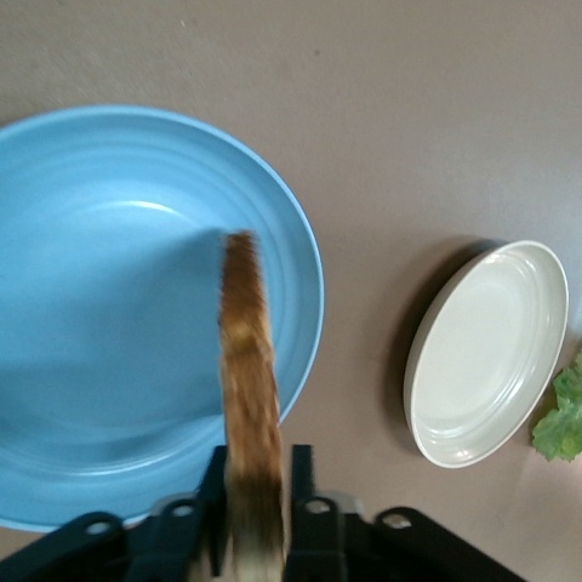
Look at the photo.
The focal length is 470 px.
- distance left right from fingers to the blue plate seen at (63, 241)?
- That's 8.9 cm to the left.
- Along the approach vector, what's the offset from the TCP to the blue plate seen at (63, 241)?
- About 4.4 cm, forward only.
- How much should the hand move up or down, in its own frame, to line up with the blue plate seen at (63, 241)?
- Move 8.2 cm up.
